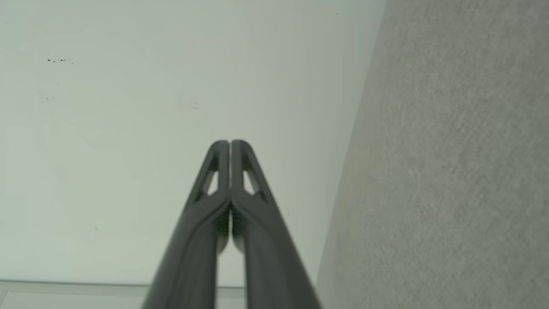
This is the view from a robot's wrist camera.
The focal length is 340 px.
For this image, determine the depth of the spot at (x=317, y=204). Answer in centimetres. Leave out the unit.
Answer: 82.8
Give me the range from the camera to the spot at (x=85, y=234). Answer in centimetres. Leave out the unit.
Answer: 86.8
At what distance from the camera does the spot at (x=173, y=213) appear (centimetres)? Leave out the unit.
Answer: 82.8
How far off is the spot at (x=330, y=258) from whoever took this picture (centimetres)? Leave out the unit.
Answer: 52.8
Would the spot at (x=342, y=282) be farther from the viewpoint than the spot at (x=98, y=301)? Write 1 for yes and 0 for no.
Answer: 0
